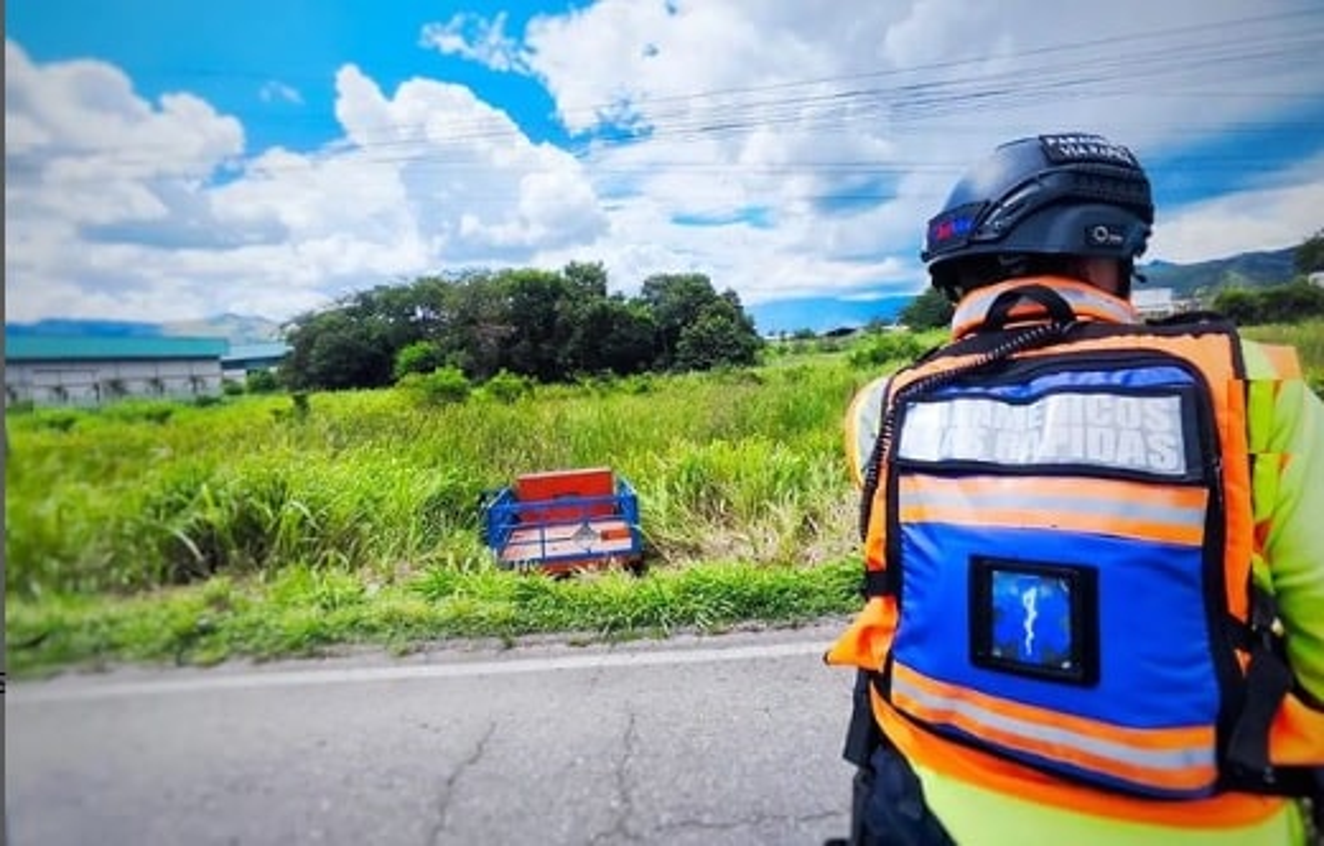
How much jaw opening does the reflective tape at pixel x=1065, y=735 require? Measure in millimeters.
41mm
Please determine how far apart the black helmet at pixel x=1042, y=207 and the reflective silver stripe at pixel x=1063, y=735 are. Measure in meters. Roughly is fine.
0.57m
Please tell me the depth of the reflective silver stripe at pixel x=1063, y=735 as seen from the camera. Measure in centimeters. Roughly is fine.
76cm
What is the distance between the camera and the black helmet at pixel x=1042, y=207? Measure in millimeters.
950mm
